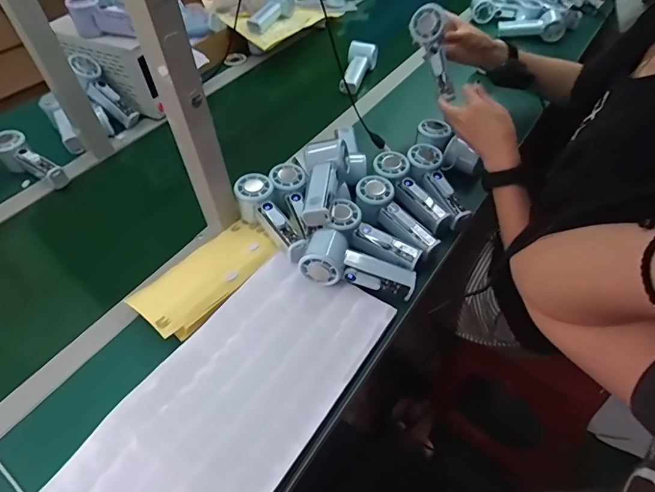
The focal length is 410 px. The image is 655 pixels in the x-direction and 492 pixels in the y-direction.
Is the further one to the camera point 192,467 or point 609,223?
point 192,467

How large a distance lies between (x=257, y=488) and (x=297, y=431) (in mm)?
67

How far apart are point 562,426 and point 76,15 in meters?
1.226

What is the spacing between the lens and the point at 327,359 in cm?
51.5

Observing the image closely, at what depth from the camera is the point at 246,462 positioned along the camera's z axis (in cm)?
42.8

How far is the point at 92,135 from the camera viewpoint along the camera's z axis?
75.7cm

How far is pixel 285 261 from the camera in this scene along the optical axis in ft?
1.929

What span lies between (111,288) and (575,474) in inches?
41.91

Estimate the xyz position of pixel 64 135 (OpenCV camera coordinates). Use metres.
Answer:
(-0.496, -0.209, 0.783)

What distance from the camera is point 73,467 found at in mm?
421

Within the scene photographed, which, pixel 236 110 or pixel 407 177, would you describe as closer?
pixel 407 177

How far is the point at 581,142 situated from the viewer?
520 mm

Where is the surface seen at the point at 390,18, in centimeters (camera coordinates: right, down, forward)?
(20.0, -72.4, 132.1)

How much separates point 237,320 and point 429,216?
317mm

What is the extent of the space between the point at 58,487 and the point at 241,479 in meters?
0.181

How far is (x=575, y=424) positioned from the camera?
832mm

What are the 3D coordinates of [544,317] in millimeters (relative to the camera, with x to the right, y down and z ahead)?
(176, 58, 338)

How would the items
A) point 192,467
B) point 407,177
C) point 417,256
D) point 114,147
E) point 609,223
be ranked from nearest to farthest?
point 609,223 < point 192,467 < point 417,256 < point 407,177 < point 114,147

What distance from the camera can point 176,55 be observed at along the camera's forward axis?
17.68 inches

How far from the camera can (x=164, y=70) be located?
0.452m

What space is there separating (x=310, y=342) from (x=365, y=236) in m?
0.168

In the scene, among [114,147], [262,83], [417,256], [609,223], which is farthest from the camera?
[262,83]

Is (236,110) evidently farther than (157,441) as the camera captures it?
Yes
